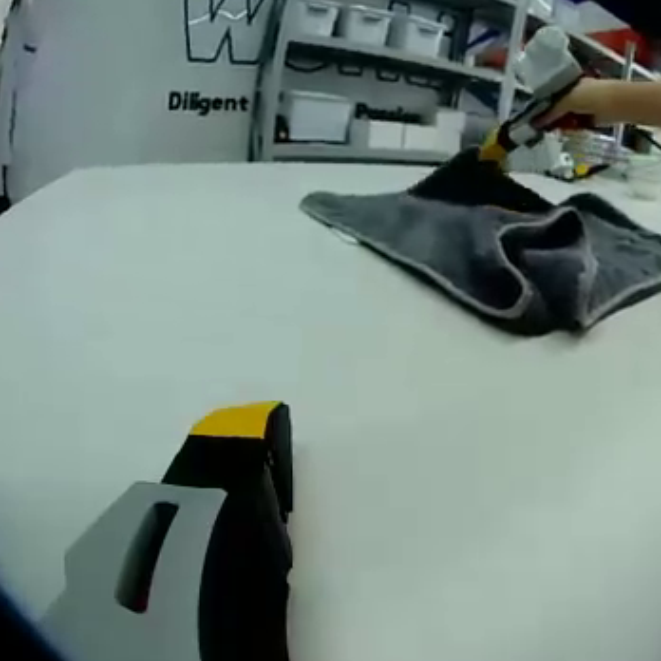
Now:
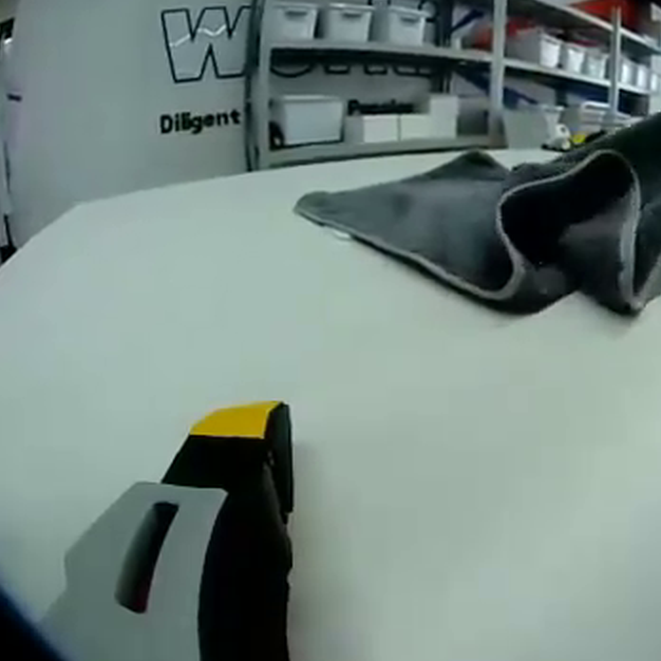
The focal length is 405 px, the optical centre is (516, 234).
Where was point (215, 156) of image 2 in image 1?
[219, 140]
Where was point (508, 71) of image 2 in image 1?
[517, 93]
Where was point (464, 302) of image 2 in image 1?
[468, 317]
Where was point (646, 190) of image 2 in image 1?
moved
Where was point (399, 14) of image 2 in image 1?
[418, 24]
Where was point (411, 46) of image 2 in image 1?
[425, 57]
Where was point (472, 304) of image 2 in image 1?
[476, 320]
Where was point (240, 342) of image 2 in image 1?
[245, 332]
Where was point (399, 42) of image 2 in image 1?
[414, 52]
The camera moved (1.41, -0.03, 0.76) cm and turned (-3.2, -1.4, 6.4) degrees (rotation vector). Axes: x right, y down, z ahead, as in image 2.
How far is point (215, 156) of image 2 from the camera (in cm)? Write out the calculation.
In image 1: (219, 140)
Lens distortion: too large to triangulate
Depth ≈ 188.4 cm
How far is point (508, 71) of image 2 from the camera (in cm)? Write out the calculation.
In image 1: (517, 93)
Lens distortion: too large to triangulate
Depth ≈ 334.2 cm
